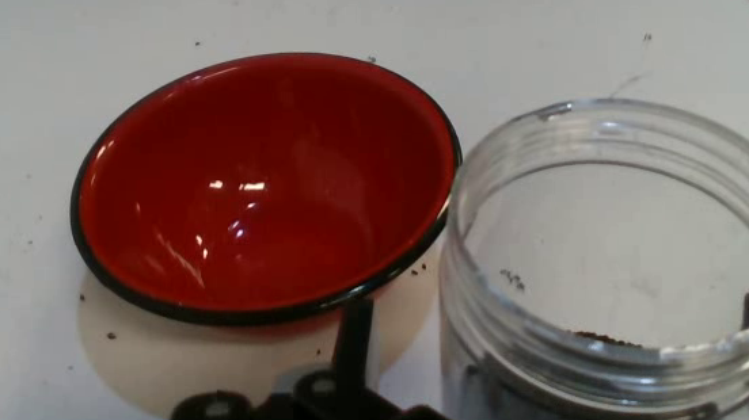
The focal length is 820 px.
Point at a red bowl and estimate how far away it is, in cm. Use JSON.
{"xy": [270, 186], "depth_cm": 39.0}
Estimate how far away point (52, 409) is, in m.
0.324
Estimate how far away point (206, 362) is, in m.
0.336
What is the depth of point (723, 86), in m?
0.443
